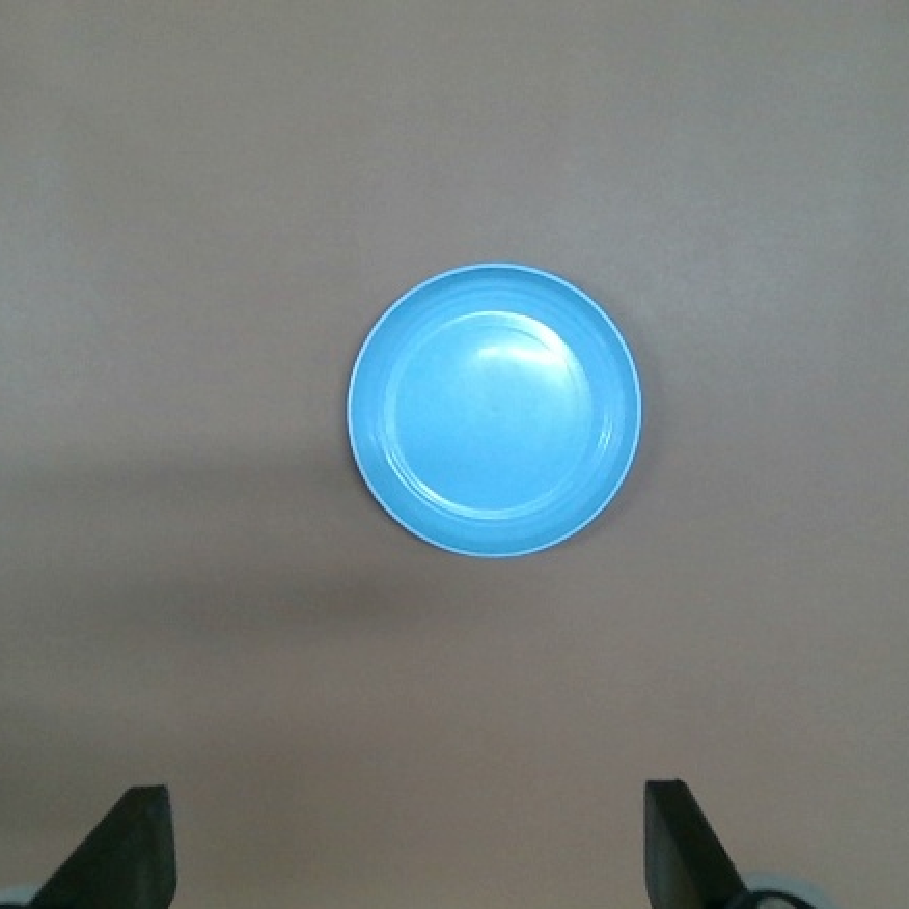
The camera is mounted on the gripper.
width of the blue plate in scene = 19.9cm.
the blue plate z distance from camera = 55.7cm.
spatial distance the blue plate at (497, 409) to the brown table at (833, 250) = 24.8cm.
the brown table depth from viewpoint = 53.4cm.
